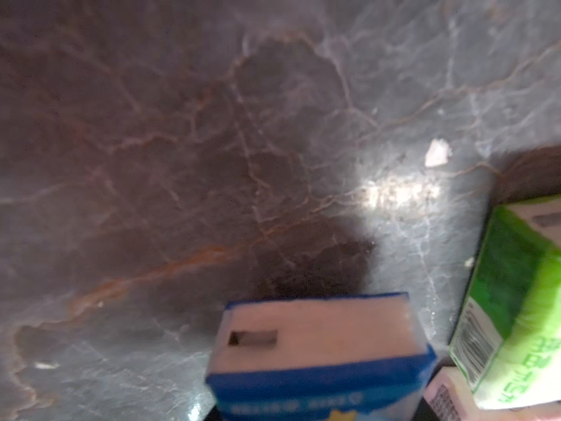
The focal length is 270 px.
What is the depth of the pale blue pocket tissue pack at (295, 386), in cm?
6.2
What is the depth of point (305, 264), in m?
0.084
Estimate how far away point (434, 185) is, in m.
0.075
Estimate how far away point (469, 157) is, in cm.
7.1
